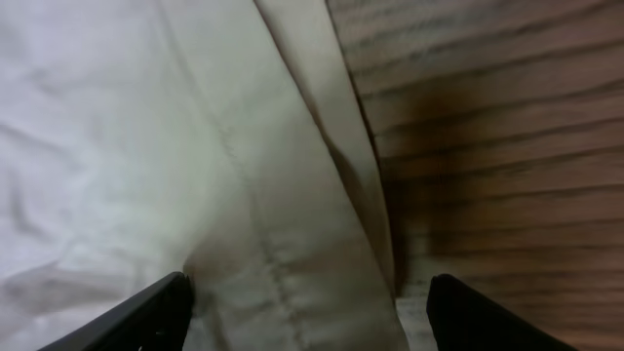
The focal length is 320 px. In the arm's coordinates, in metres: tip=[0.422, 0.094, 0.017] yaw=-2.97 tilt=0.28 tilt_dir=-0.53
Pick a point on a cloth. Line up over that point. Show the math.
Cloth: at (168, 170)
Spot straight below the gripper: (322, 252)
Offset right in the picture: about -0.063 m
Offset up in the picture: about 0.027 m
Picture right, in the arm's axes = (cos(yaw), sin(yaw)) = (cos(-2.97), sin(-2.97)) = (-0.985, -0.171)
Picture up, in the arm's axes = (-sin(yaw), cos(yaw)) = (0.171, -0.985)
Move = offset right * picture right + offset up * picture up = -0.063 * (-0.985, -0.171) + 0.027 * (0.171, -0.985) = (0.067, -0.016) m
New position = tip + move = (0.422, 0.094) + (0.067, -0.016) = (0.489, 0.078) m
Distance to move = sqrt(0.067^2 + (-0.016)^2) = 0.069 m
Lined up to begin with (within 0.02 m)? 0.069 >= 0.02, so no
